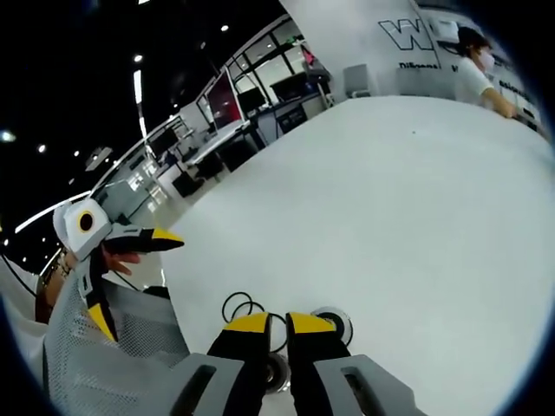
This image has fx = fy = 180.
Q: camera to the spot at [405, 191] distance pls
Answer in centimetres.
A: The depth is 20.9 centimetres.
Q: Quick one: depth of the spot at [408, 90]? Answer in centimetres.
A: Depth: 126.1 centimetres.
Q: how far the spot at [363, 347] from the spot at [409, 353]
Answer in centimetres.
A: That's roughly 4.1 centimetres.
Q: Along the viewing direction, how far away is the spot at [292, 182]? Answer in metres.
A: Maybe 0.352 metres.
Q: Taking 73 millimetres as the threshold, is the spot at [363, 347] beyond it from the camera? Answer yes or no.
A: Yes
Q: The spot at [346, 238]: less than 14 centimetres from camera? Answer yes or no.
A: No
